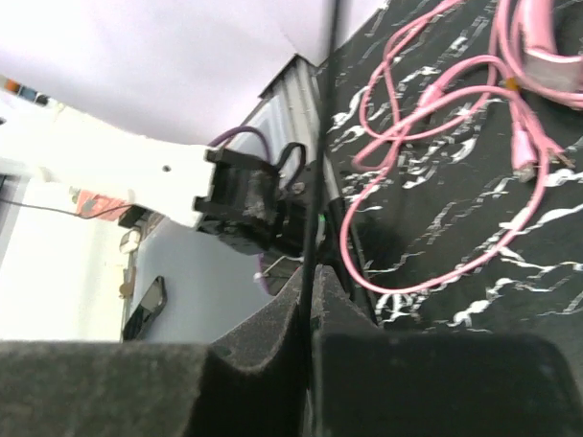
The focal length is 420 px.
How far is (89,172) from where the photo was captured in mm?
352

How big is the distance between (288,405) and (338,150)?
0.453 metres

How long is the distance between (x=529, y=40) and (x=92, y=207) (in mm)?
861

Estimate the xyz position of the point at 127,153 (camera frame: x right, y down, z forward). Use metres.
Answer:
(-0.136, -0.054, 0.361)

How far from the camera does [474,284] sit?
30.9cm

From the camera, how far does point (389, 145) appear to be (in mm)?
434

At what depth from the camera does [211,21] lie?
0.595 meters

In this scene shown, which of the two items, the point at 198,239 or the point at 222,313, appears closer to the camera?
the point at 222,313

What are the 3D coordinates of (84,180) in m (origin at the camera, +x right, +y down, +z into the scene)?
(-0.166, -0.031, 0.354)

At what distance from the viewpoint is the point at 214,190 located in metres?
0.378

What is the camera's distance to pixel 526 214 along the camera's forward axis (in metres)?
0.291

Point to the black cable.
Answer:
[317, 164]

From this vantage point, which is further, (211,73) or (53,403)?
(211,73)

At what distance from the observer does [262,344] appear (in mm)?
78

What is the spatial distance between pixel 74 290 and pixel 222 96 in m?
1.959

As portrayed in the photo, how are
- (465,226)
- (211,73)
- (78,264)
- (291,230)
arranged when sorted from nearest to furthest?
(465,226) < (291,230) < (211,73) < (78,264)

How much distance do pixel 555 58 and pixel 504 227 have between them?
0.405ft

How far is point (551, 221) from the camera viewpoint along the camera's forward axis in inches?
10.95
